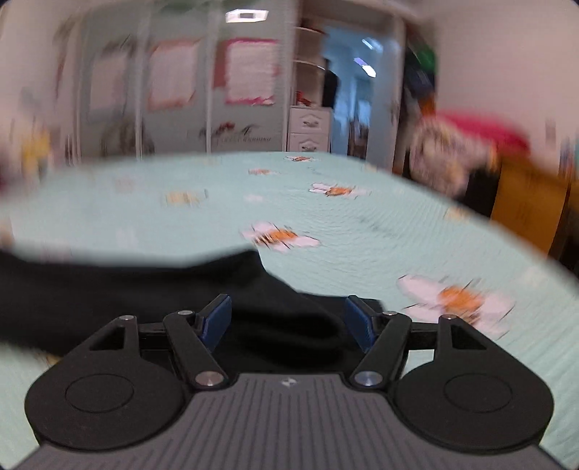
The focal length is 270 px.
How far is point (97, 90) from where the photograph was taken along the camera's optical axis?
168.8cm

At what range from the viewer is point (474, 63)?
4.654 feet

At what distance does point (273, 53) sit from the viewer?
75.52 inches

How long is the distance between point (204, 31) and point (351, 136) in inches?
79.58

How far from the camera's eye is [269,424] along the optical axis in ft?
0.141

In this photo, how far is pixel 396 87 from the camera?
212.5cm

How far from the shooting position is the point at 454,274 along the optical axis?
0.361 meters

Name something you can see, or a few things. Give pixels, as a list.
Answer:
- wooden cabinet (524, 202)

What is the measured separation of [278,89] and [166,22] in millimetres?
1249

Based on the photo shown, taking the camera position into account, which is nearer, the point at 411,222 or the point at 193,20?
the point at 411,222

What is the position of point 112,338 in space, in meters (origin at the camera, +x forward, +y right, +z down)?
(0.071, -0.060, 0.034)

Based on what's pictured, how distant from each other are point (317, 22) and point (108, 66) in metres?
2.019

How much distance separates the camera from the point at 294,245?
1.452 ft

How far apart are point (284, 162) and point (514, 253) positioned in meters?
0.939

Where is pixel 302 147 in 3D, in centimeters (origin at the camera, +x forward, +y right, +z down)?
(232.2, 9.0, -79.9)

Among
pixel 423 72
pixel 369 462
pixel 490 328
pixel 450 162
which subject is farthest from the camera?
pixel 423 72

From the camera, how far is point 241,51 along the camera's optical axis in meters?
1.861

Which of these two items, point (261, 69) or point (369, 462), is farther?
point (261, 69)
